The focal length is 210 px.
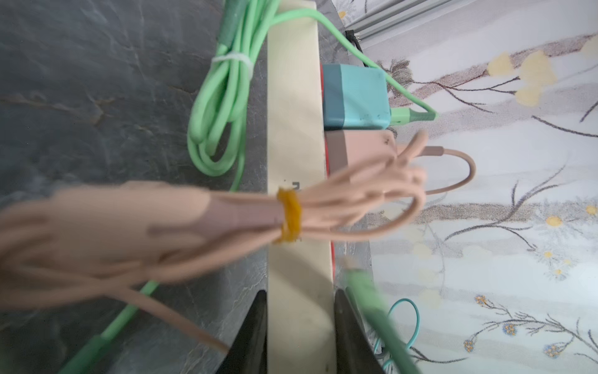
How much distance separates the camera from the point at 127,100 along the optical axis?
0.09 meters

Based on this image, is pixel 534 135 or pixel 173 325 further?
pixel 534 135

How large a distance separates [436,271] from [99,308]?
543 mm

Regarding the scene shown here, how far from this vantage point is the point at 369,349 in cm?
6.4

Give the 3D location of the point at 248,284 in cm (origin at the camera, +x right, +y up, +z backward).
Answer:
(-3.7, -6.3, -14.1)

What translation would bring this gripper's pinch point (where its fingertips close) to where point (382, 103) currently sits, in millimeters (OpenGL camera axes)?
(45, 94, -25)

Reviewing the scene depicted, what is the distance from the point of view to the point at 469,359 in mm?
435

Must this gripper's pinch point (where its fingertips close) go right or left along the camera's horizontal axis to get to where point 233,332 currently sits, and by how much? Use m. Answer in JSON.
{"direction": "left", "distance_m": 0.042}

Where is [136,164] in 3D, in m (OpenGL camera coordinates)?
(-0.072, 0.008, -0.090)

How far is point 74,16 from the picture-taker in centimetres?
7.7

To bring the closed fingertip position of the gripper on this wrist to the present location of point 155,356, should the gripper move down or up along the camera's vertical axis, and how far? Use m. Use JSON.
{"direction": "down", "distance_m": 0.018}

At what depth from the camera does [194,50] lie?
0.398 ft

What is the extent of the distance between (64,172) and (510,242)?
0.59m

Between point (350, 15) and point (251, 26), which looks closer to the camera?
point (251, 26)

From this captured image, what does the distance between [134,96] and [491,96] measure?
1.791ft

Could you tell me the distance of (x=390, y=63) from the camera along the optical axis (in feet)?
1.55

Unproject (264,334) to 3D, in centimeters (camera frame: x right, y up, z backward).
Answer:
(-1.4, -5.0, -7.4)

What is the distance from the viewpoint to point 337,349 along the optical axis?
2.94 inches

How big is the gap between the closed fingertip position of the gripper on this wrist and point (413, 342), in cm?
54.6

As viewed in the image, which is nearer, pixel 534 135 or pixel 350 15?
pixel 534 135

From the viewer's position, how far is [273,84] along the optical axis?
3.55 inches

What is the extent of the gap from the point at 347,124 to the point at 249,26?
0.196ft

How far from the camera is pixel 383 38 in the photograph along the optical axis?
0.47m

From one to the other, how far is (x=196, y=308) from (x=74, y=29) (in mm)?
120

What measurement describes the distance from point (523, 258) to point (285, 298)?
0.53m
